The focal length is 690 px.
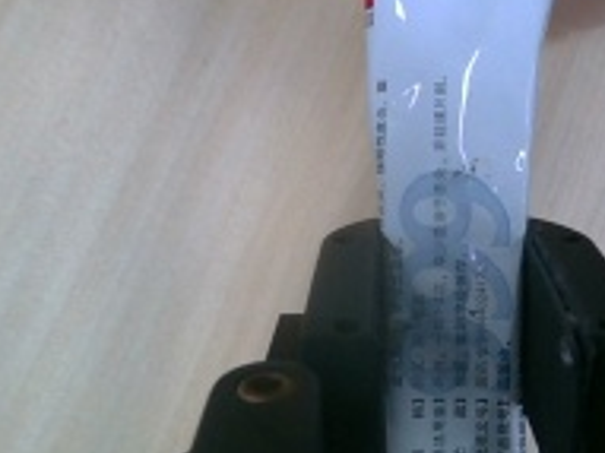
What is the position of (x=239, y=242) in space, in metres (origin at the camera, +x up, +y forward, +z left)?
(-0.004, 0.197, 0.017)

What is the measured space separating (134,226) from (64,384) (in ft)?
0.152

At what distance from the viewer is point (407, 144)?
3.76 inches

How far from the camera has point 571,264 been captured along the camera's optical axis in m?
0.088

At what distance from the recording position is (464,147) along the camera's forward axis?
0.310 feet

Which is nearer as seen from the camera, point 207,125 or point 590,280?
point 590,280

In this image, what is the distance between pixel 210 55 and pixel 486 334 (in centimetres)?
12.7

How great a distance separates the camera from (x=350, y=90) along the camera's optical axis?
0.200 m

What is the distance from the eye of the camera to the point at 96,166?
19.2 centimetres

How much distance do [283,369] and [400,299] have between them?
29 millimetres

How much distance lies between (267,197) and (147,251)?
36 millimetres

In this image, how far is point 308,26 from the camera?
197mm

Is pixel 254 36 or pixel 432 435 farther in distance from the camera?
pixel 254 36

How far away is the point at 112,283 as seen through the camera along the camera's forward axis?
19.3 centimetres

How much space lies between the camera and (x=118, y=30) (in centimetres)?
19.1

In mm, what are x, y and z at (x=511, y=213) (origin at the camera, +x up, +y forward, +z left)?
(2, 95, -30)

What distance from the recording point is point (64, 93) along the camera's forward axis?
7.48 inches

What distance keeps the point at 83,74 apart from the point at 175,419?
97 mm

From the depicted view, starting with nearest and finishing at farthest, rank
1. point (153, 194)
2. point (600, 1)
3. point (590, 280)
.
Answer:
point (590, 280), point (600, 1), point (153, 194)

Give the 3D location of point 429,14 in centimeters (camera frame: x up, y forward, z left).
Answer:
(2.9, 9.2, -1.7)

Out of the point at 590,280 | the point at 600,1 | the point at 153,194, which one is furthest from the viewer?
the point at 153,194

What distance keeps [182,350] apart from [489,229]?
0.122 m

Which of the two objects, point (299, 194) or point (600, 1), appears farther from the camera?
point (299, 194)
